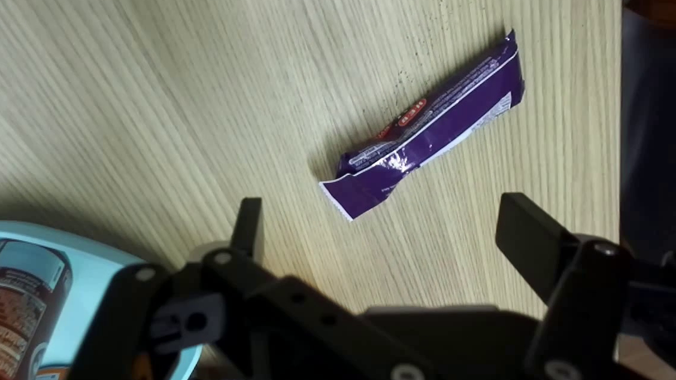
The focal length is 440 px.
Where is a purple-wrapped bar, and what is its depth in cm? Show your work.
Location: (482, 92)
Edge pixels: (332, 200), (519, 64)
Apparent span = sqrt((519 - 332)**2 + (200 - 64)**2) = 231 px
Real span ~ 13.9 cm
Depth = focal length * real span / apparent span = 440 * 13.9 / 231 = 26.5 cm
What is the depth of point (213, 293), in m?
0.106
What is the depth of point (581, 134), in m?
0.318
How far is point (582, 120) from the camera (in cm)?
31.3
